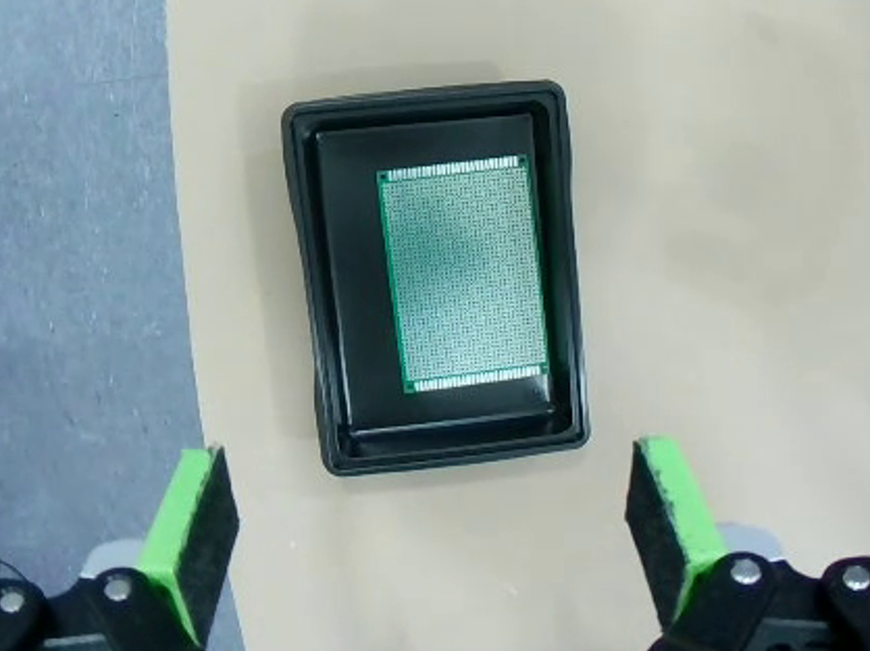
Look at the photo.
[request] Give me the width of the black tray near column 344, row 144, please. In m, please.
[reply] Just about 0.134 metres.
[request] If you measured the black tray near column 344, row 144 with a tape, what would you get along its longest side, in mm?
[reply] Roughly 191 millimetres at its longest.
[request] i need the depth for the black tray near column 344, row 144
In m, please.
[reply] Depth: 0.383 metres.
